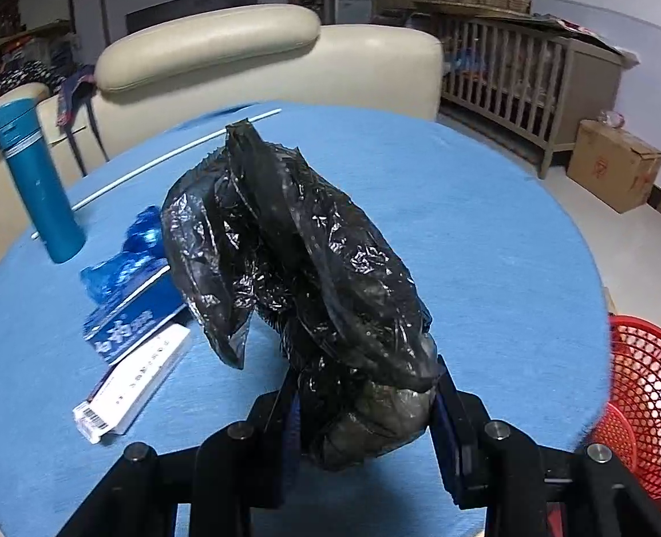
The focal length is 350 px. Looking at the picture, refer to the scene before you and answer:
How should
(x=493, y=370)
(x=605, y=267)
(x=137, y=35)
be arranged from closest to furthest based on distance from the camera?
(x=493, y=370)
(x=137, y=35)
(x=605, y=267)

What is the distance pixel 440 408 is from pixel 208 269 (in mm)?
69

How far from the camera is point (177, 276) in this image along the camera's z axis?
0.08 metres

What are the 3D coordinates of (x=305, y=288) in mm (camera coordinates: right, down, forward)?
(-6, 5, 86)

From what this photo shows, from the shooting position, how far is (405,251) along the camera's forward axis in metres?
0.35

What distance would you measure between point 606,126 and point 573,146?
0.933 feet

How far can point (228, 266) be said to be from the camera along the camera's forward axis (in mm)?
85

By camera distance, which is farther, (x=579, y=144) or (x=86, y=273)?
(x=579, y=144)

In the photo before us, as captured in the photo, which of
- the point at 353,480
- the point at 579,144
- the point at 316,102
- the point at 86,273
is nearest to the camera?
the point at 353,480

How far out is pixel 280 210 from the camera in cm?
8.2

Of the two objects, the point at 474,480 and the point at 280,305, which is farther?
the point at 280,305

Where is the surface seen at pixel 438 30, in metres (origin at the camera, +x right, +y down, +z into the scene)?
(0.739, -1.743, 2.047)

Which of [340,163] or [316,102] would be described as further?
[316,102]

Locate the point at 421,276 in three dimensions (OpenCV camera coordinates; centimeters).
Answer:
(8.4, 0.8, 31.8)

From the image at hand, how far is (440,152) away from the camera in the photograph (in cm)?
52.5

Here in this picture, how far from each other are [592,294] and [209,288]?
35.4cm

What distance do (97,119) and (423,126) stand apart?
72.2 cm

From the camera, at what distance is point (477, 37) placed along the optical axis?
5.722ft

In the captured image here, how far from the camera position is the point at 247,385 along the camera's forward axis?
0.25m

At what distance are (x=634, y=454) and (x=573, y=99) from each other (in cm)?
181.9

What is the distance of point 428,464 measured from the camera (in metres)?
0.19

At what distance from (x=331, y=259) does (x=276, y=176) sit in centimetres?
2.5

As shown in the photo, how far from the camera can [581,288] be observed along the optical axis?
0.29 metres
